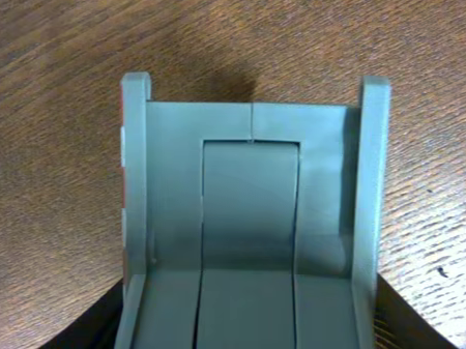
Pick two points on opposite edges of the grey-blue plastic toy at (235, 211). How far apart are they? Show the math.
Actual size: about 5.4 cm
Endpoints: (122, 209), (379, 215)
Size in pixels = sqrt((379 - 122)^2 + (215 - 209)^2) = 257 px
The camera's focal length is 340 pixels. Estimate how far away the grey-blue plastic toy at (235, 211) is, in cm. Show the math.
Depth = focal length * actual size / size in pixels = 340 * 5.4 / 257 = 7.1 cm
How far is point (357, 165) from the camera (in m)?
0.068
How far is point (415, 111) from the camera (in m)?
0.119
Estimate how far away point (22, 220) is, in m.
0.131
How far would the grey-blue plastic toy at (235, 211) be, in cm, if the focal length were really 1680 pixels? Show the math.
Depth = focal length * actual size / size in pixels = 1680 * 5.4 / 257 = 35.3 cm
